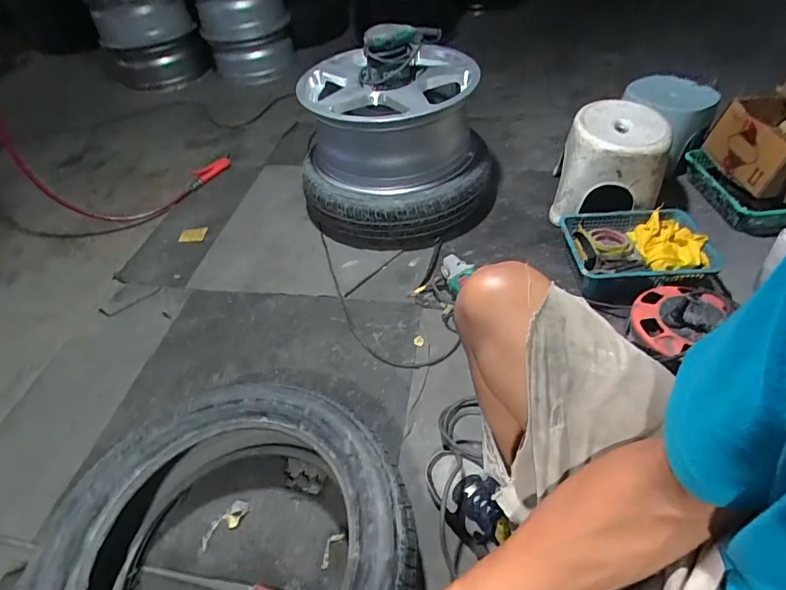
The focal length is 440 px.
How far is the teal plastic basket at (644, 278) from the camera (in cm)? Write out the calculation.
Endpoints: (572, 266), (719, 254)
Actual size ≈ 34.1 cm
Size in pixels = √((719 - 572)² + (266 - 254)²) = 147 px
Depth = focal length · actual size / size in pixels = 440 · 34.1 / 147 = 102.1 cm
